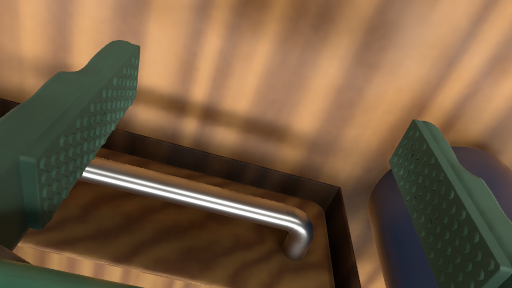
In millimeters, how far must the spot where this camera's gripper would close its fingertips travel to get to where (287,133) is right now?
71

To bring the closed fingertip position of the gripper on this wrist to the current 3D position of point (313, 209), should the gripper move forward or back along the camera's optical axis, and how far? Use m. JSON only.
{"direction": "forward", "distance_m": 0.078}

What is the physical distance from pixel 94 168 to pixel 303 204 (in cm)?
11.9

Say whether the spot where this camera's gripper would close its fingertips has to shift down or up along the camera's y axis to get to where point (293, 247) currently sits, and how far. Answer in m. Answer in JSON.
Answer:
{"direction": "down", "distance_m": 0.064}

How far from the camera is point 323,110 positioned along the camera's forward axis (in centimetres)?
20.6

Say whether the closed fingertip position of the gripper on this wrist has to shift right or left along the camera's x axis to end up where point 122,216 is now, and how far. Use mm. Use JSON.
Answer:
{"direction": "left", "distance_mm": 71}

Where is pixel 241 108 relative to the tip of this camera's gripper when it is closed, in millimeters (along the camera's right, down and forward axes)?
(-15, -6, 62)

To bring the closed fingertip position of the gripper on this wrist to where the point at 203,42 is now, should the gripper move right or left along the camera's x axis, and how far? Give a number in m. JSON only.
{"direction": "left", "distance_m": 0.033}

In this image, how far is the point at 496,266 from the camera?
88 mm

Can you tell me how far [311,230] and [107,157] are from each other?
0.386 ft

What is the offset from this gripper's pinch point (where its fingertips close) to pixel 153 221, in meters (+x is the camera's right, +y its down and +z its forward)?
(-0.057, 0.051, 0.037)

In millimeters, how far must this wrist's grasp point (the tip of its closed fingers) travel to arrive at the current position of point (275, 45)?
54

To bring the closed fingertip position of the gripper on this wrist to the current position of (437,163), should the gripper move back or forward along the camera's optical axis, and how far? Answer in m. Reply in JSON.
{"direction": "back", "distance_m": 0.024}

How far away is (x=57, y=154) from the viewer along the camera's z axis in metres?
0.085

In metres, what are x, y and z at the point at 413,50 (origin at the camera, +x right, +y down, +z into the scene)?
(0.077, -0.046, 0.184)

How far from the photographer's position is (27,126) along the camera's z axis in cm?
8.3

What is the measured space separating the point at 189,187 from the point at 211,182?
0.048 metres

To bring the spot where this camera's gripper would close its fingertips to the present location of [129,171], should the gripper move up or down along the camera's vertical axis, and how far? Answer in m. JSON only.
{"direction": "down", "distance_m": 0.026}

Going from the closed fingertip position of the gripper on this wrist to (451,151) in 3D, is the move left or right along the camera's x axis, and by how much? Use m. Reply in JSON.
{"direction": "right", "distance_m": 0.060}

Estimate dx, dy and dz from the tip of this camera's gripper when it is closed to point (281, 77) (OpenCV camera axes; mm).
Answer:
(6, -21, 50)
